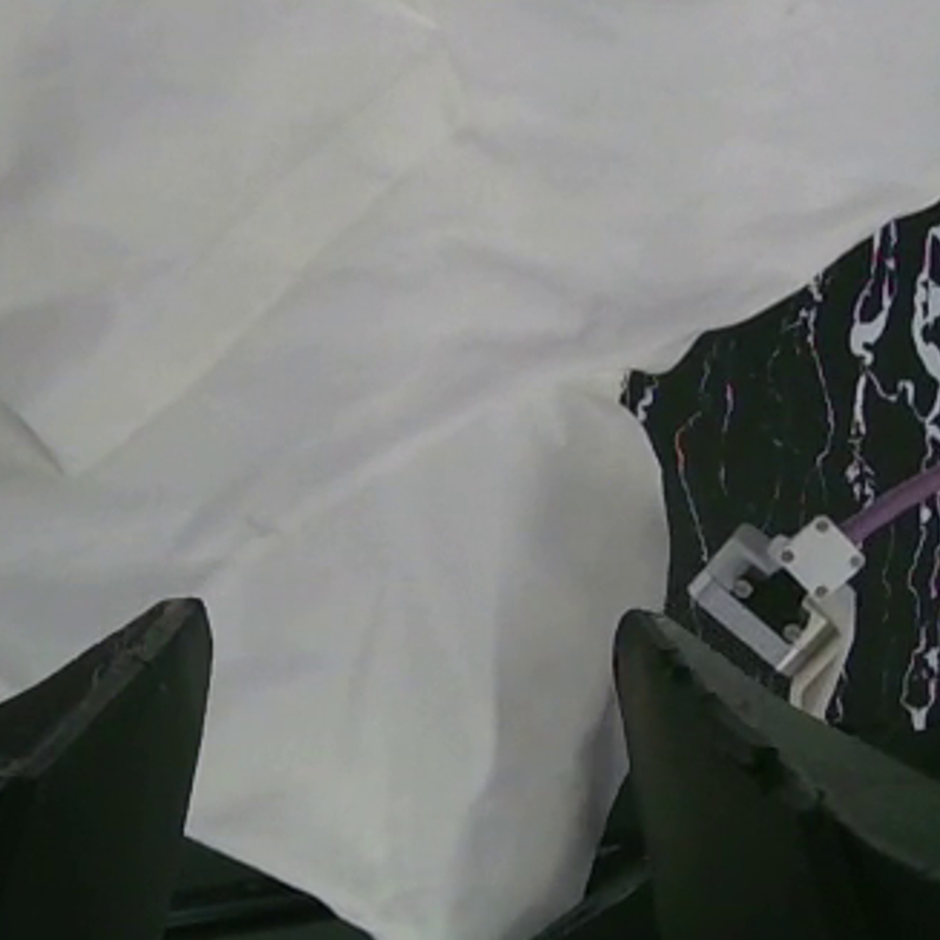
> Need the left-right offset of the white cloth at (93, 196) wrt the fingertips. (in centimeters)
left by 9.5
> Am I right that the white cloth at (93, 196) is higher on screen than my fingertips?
yes
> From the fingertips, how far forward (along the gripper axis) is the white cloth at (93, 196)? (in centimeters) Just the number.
18.5
